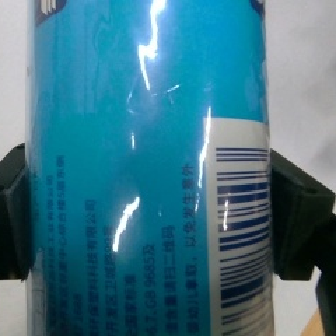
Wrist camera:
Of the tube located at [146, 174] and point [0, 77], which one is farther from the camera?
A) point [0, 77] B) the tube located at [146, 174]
A
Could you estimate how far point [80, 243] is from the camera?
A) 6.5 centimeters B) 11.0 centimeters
A
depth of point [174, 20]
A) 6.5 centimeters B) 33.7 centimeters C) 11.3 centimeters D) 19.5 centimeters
A
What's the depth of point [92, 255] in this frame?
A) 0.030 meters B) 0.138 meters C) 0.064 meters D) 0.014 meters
C
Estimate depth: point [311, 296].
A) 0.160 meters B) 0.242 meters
B
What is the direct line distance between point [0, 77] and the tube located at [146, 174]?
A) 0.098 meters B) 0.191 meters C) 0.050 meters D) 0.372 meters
B
